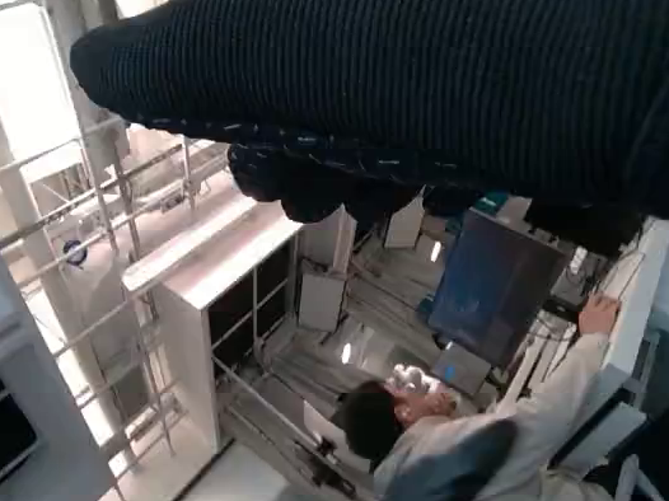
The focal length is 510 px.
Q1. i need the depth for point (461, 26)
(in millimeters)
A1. 64 mm

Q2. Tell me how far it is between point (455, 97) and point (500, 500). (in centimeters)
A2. 115 cm

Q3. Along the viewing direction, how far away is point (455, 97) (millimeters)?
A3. 66 mm

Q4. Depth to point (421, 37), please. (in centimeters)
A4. 7 cm

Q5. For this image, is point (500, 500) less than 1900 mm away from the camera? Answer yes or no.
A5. yes

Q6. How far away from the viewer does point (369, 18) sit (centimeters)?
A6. 7 cm

